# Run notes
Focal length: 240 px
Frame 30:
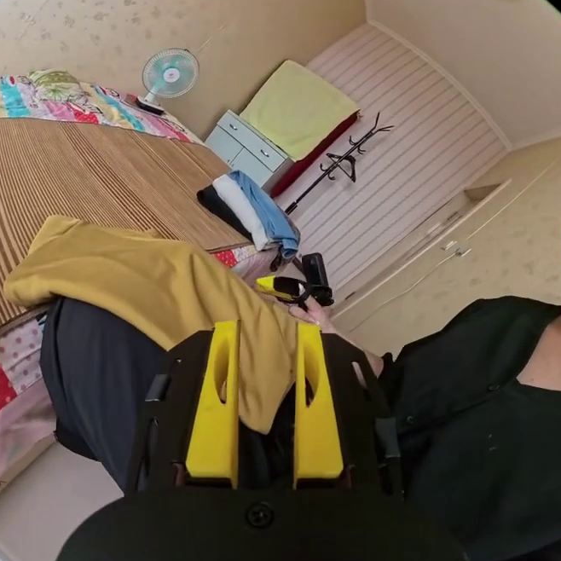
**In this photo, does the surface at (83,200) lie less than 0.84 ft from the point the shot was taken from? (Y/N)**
N.

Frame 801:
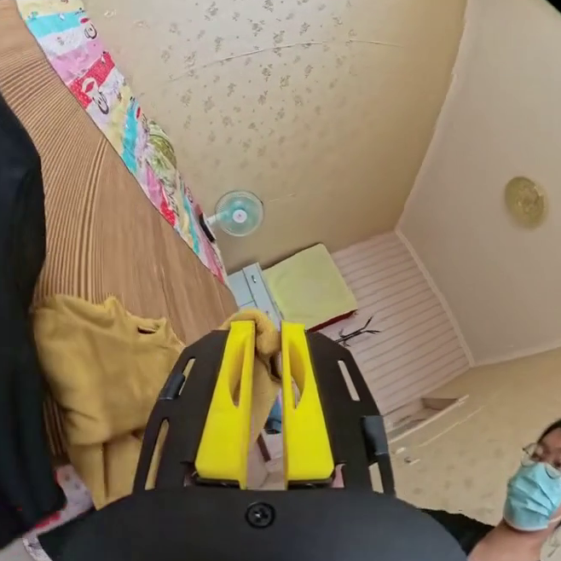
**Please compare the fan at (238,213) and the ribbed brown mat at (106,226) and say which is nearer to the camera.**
It looks like the ribbed brown mat is nearer.

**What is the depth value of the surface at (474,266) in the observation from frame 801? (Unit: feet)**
Depth: 8.0 ft.

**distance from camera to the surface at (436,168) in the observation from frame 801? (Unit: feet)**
It's 8.0 ft away.

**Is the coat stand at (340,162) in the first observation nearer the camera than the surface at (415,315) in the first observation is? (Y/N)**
N.

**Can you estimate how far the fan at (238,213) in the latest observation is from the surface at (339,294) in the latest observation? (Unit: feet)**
I get 5.6 ft.

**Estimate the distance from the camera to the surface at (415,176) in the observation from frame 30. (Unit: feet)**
Its depth is about 8.3 ft.

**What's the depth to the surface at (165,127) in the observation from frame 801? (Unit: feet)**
About 4.4 ft from the camera.

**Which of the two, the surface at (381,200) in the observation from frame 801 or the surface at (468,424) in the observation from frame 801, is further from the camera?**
The farther one is the surface at (381,200) in the observation from frame 801.

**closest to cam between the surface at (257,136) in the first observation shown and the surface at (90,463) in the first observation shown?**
The nearer one is the surface at (90,463) in the first observation shown.

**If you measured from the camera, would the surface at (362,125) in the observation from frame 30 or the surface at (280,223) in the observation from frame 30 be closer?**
The surface at (280,223) in the observation from frame 30, it seems.

